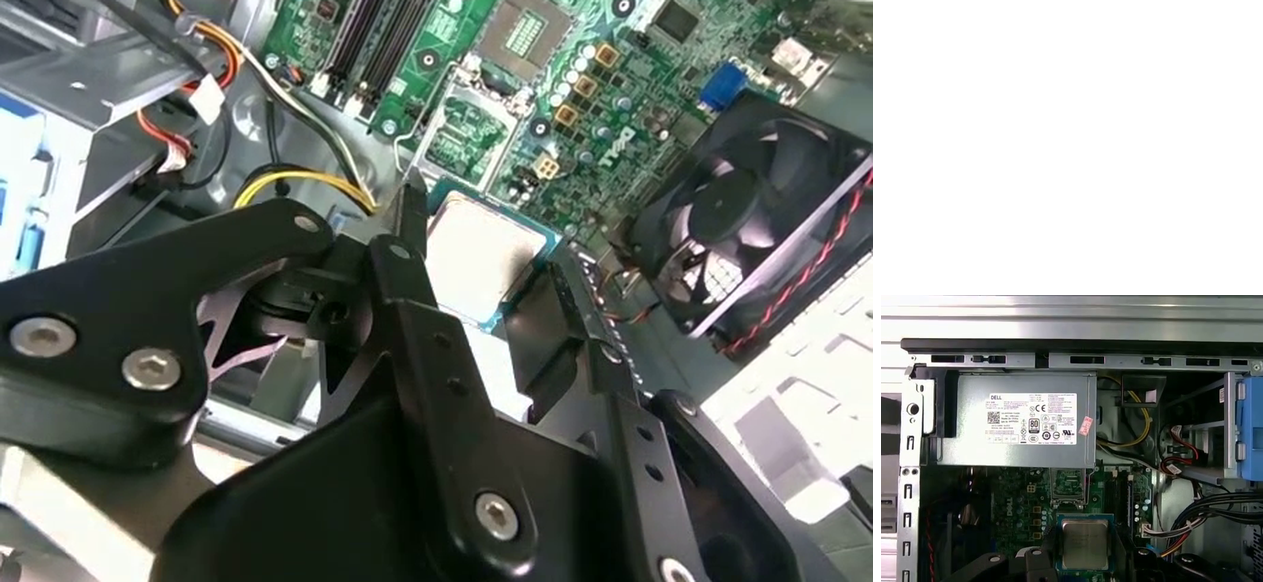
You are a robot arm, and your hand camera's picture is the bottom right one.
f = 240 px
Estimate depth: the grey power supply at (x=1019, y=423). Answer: roughly 0.197 meters
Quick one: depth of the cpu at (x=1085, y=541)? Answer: roughly 0.150 meters
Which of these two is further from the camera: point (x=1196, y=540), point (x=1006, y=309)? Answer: point (x=1196, y=540)
